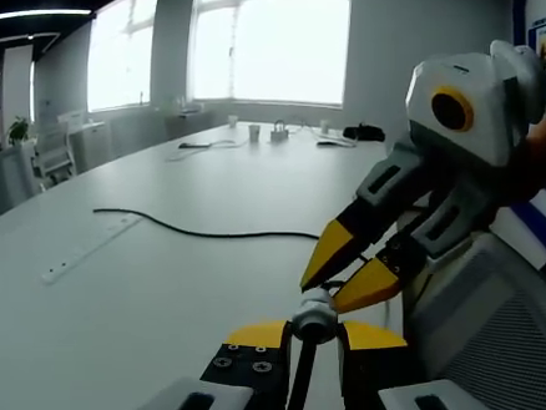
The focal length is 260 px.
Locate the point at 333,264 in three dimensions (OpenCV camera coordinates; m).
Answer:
(0.038, 0.038, 0.162)

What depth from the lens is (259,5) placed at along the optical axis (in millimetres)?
2223

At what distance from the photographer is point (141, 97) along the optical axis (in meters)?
3.249

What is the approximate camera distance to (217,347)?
291 mm

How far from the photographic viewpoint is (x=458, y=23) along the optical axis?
58.09 inches

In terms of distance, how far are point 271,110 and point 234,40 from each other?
94.4cm

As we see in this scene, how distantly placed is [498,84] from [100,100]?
508.8cm

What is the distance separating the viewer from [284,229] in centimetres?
55.8

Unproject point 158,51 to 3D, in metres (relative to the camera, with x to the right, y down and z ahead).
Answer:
(-1.611, -2.013, 2.876)

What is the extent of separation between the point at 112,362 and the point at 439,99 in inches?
16.38

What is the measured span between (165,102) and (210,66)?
2.448 feet

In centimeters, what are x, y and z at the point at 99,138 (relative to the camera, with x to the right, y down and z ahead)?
(-245.3, -88.6, 300.7)

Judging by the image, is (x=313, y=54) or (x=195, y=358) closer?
(x=195, y=358)

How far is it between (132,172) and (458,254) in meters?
1.047

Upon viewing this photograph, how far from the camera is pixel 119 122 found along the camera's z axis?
1.697m

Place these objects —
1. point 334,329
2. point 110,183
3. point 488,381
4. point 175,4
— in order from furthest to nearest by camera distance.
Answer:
point 175,4
point 110,183
point 488,381
point 334,329

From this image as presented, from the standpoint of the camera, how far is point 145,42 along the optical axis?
291.3cm

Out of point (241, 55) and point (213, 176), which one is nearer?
point (213, 176)

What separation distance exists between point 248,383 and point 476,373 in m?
0.270

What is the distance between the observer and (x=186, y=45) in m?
2.694

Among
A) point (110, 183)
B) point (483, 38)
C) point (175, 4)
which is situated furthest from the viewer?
point (175, 4)

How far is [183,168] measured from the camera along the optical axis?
3.151 ft

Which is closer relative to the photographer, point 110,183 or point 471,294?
point 471,294
